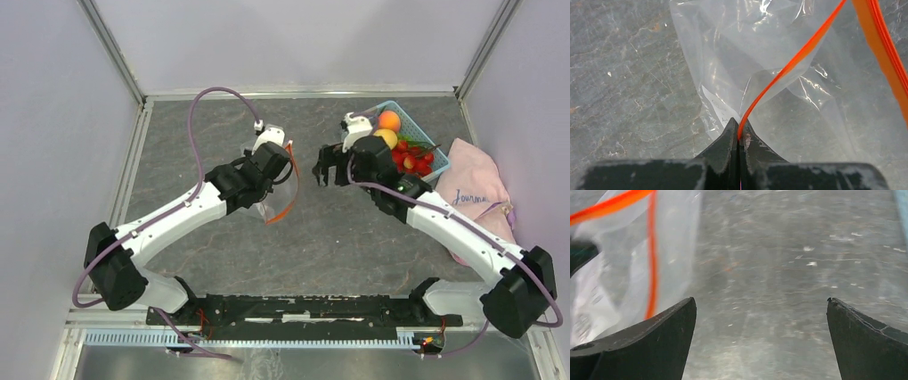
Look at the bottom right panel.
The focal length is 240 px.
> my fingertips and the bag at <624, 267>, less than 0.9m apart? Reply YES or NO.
YES
